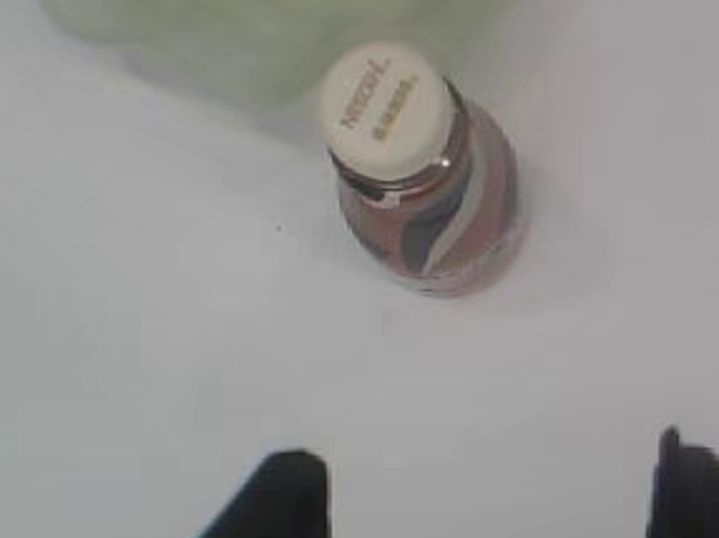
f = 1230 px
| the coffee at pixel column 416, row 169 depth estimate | 300 millimeters. |
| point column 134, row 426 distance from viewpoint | 466 millimeters. |
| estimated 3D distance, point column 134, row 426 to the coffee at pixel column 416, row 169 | 208 millimeters. |
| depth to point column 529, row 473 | 437 millimeters. |
